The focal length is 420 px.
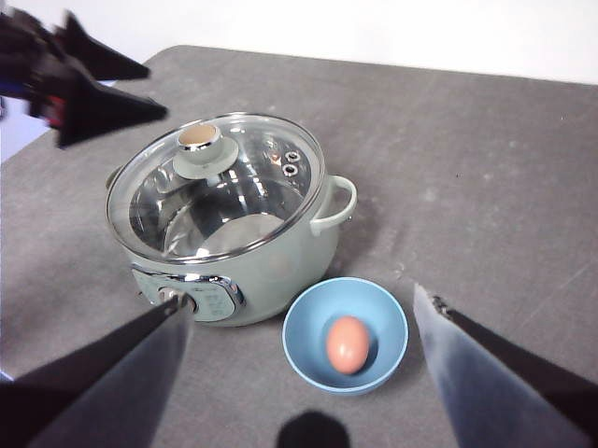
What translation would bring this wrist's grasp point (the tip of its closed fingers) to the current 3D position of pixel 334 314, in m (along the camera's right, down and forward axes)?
(0.031, 0.073, 0.321)

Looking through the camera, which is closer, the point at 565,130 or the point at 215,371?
the point at 215,371

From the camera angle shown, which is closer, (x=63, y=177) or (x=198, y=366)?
(x=198, y=366)

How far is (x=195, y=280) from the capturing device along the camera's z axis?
393mm

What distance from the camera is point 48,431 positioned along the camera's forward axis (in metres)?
0.07

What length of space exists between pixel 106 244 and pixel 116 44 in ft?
2.62

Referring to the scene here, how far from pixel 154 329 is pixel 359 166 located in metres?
0.57

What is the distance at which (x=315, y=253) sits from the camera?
44.6 cm

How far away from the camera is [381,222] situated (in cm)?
56.3

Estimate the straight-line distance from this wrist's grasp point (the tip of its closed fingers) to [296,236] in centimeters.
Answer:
27.5

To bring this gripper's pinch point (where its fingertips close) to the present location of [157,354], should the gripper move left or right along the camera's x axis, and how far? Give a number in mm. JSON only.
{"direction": "left", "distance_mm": 36}

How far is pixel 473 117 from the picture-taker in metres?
0.68

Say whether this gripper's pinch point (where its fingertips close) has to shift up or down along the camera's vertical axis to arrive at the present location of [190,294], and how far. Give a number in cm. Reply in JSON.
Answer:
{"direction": "down", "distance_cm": 4.3}

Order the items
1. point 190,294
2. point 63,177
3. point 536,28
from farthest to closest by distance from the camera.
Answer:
point 63,177 → point 536,28 → point 190,294

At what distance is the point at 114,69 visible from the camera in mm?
394

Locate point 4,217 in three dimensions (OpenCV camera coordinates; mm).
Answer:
(-490, -8, 685)

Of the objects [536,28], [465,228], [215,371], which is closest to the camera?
[215,371]

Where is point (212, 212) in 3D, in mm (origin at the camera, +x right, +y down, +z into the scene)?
(-122, -13, 546)

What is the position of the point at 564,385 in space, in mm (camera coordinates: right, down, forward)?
(49, 31, 81)

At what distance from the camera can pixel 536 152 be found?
0.60 meters

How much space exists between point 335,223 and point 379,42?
1.790 ft

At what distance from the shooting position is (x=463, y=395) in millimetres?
103

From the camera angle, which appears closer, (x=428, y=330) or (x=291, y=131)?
(x=428, y=330)

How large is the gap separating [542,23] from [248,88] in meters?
0.53

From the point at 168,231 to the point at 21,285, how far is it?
24.9 centimetres

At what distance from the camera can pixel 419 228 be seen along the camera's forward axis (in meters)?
0.55

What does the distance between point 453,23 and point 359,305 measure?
21.81 inches
